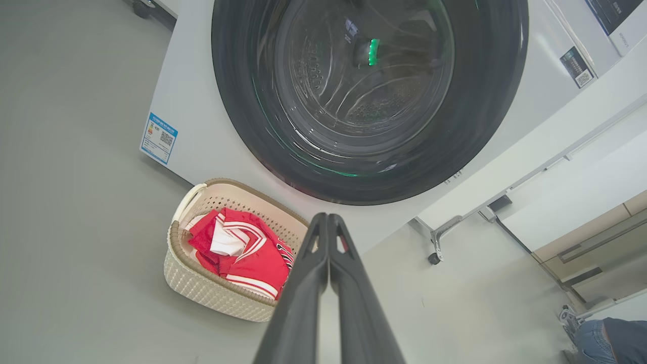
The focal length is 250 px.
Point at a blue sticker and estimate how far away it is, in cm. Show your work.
Pixel: (160, 134)
Edges: (144, 133), (174, 144)
Apparent size = √((174 - 144)² + (144 - 133)²) = 32 px
Actual size ≈ 6.9 cm
Distance = focal length × actual size / apparent size = 250 × 6.9 / 32 = 53.9 cm
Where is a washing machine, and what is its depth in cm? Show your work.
Pixel: (344, 102)
Edges: (145, 126), (536, 126)
Apparent size = 536 - 145 = 391 px
Actual size ≈ 76.6 cm
Distance = focal length × actual size / apparent size = 250 × 76.6 / 391 = 49.0 cm
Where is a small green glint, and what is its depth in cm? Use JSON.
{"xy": [374, 44], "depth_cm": 42.7}
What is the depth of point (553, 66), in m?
0.37
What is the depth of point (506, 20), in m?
0.33
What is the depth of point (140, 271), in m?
0.41
